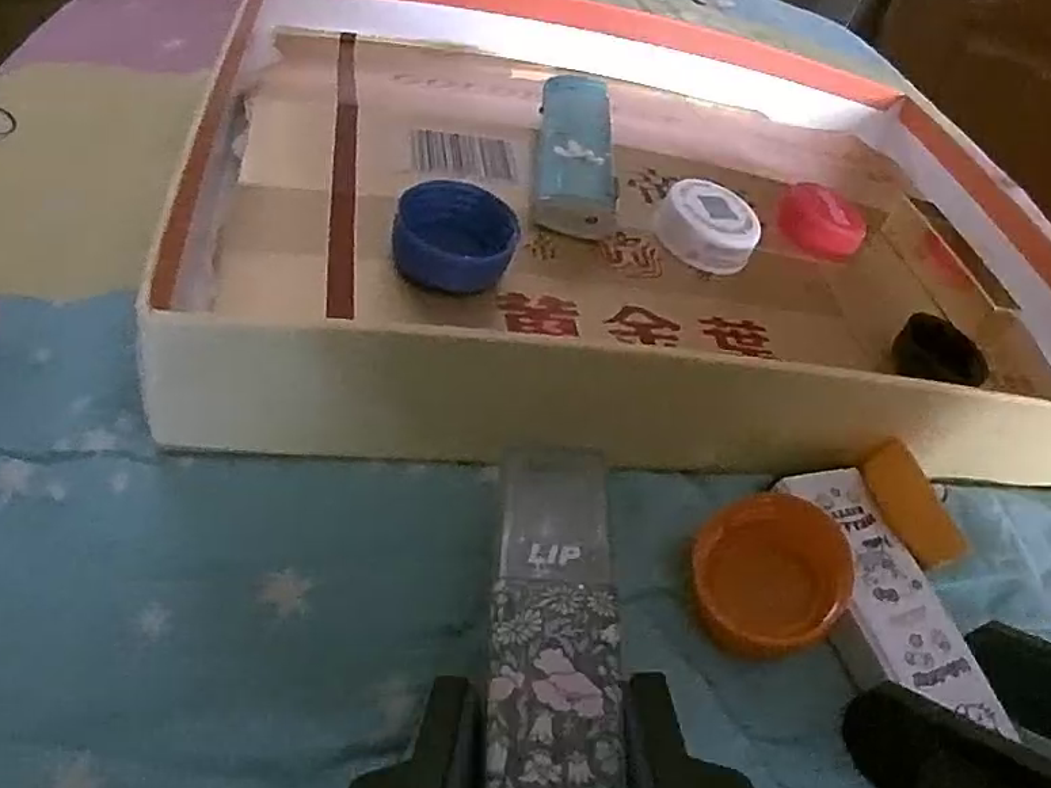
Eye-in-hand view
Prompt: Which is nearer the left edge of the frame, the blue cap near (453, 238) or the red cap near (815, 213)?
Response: the blue cap

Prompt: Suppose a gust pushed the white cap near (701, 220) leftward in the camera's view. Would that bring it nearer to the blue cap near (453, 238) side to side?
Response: yes

